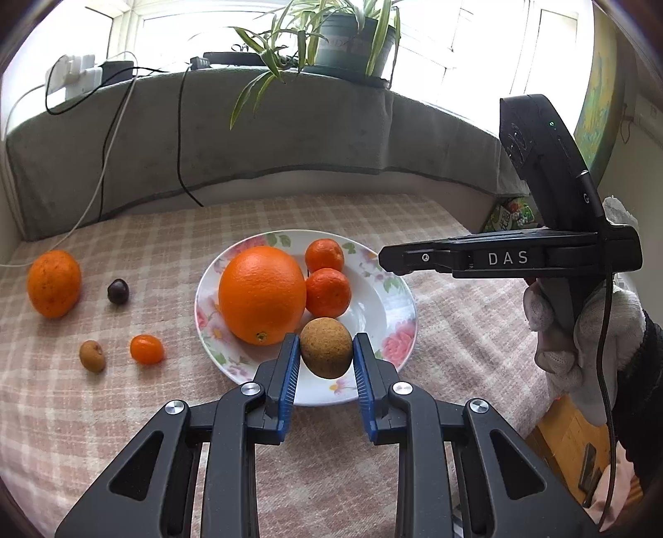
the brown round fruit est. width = 2.3 centimetres
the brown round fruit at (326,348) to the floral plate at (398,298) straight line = 13.1 centimetres
